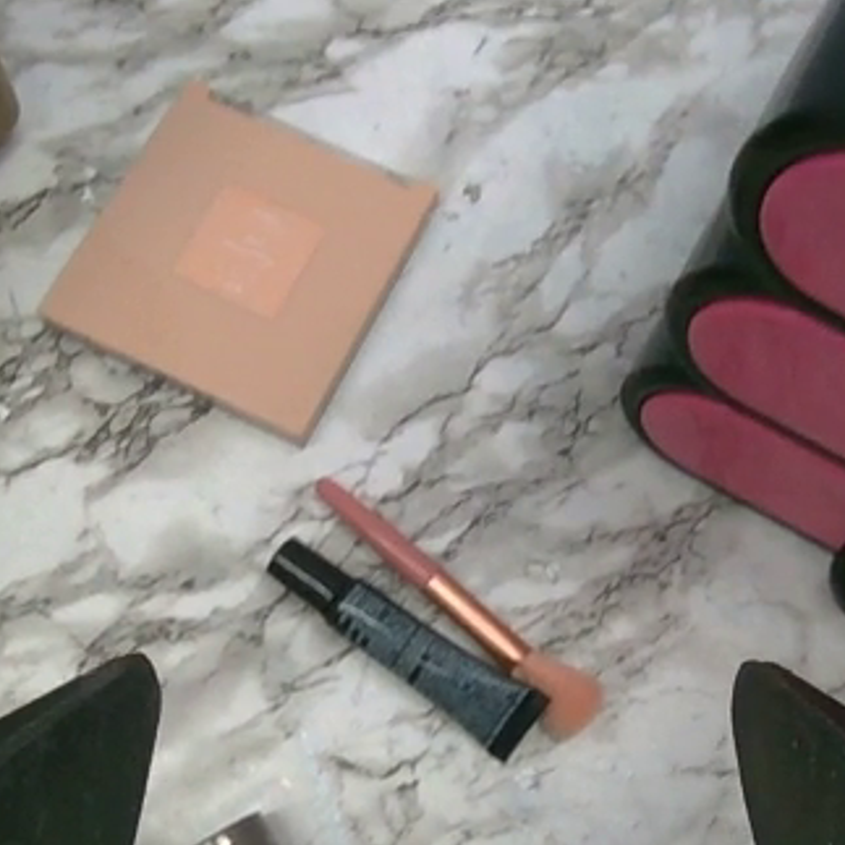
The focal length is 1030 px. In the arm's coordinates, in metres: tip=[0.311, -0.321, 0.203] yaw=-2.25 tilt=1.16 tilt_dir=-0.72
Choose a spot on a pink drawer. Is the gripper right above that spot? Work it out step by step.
Pink drawer: pixel (746, 456)
Where the gripper would land: (418, 777)
Gap right in the picture ≈ 0.100 m
Gap up in the picture ≈ 0.095 m
Picture right, in the arm's axes = (cos(yaw), sin(yaw)) = (cos(-2.25), sin(-2.25)) = (-0.628, -0.778)
Picture up, in the arm's axes = (-sin(yaw), cos(yaw)) = (0.778, -0.628)
Move = gap right × picture right + gap up × picture up = 0.100 × (-0.628, -0.778) + 0.095 × (0.778, -0.628) = (0.011, -0.137) m
New position = tip + move = (0.311, -0.321) + (0.011, -0.137) = (0.322, -0.458) m
Length of the move = √(0.011² + (-0.137)²) = 0.137 m
Lined up (within 0.02 m)? 0.137 ≥ 0.02, so no
